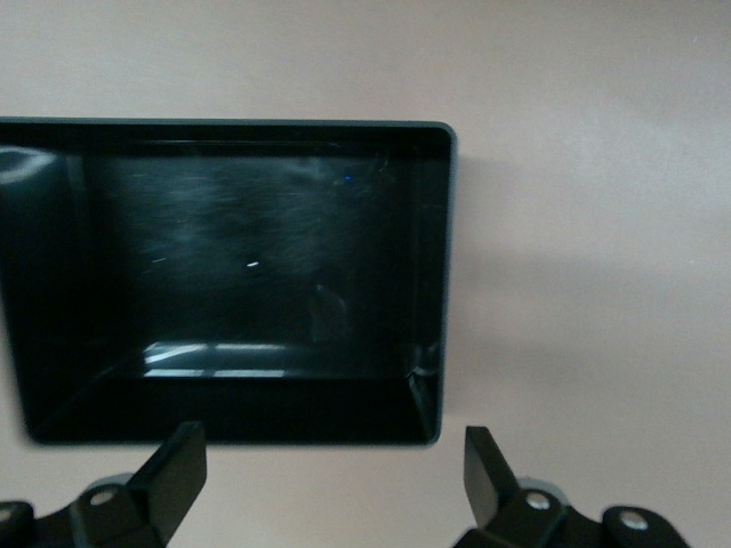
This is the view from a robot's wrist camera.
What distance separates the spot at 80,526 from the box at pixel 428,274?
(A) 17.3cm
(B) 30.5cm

(B)

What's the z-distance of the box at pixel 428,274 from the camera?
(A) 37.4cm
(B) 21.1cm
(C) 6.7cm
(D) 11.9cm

(A)

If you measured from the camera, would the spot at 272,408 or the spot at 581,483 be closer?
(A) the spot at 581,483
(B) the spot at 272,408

(B)

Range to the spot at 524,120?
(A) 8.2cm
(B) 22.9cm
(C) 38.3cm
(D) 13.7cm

(C)

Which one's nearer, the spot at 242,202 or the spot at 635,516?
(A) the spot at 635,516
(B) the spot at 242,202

(A)

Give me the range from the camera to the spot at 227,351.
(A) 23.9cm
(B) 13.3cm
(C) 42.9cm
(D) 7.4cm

(C)

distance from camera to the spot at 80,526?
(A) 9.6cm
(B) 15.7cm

(A)

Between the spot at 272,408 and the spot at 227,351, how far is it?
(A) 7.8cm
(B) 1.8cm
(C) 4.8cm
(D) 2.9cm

(A)

